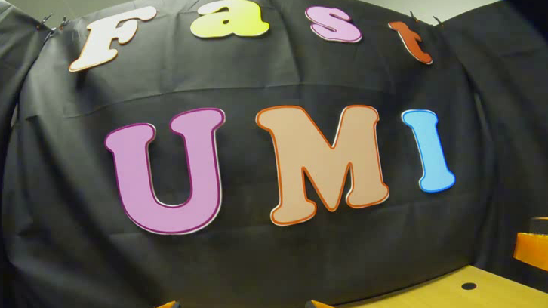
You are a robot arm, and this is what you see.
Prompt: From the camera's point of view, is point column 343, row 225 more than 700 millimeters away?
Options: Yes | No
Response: No

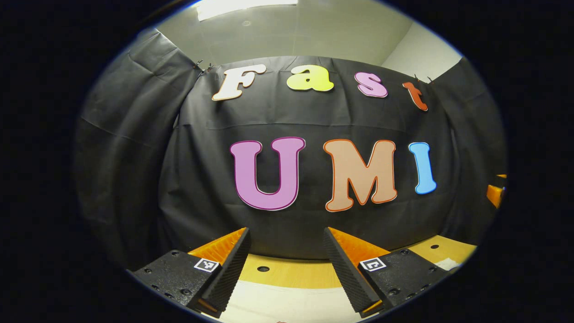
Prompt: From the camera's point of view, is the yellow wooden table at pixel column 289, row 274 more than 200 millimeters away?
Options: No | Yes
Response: Yes

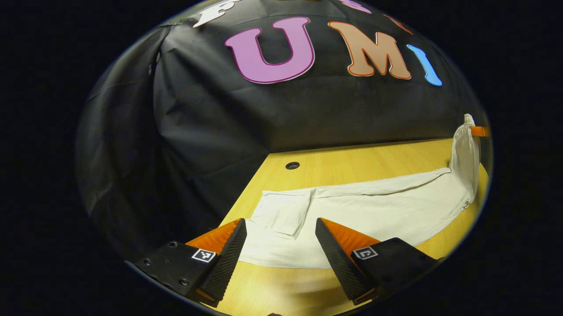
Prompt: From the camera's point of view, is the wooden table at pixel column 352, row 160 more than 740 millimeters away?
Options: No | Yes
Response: No

